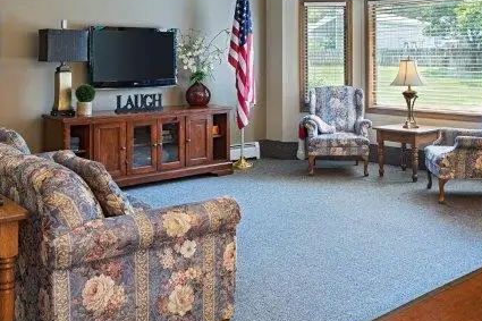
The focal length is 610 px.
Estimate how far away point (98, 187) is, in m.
2.67
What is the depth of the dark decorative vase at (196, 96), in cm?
698.8
